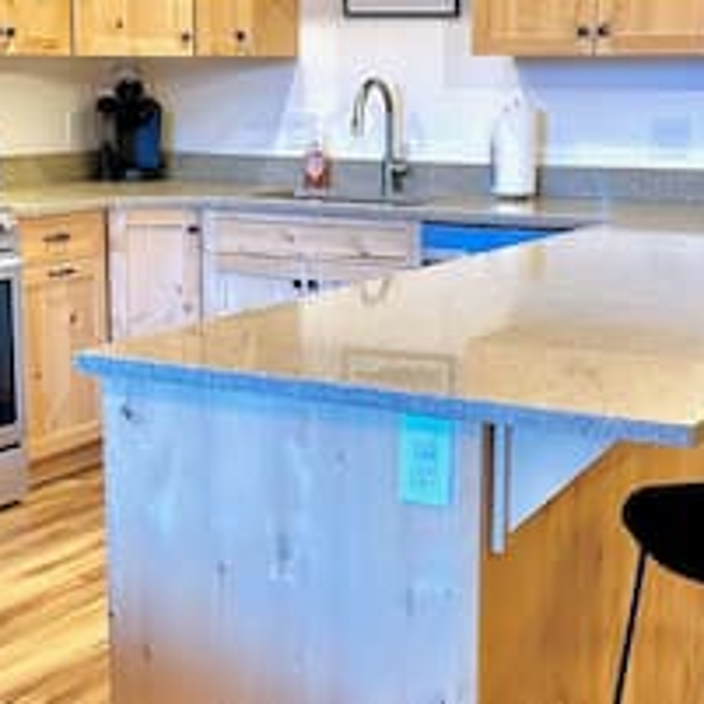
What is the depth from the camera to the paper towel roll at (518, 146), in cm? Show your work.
Edges: (515, 95), (515, 199)
Real size across the view ≈ 32.8 cm
Size in the image = 199 − 95 = 104 px
Focal length ≈ 1500 px
Depth = focal length × real size ÷ size in the image = 1500 × 32.8 ÷ 104 = 473.1 cm
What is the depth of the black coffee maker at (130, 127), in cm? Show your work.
Edges: (127, 76), (133, 177)
Real size across the view ≈ 36.3 cm
Size in the image = √((133 − 127)² + (177 − 76)²) = 101 px
Depth = focal length × real size ÷ size in the image = 1500 × 36.3 ÷ 101 = 539.1 cm
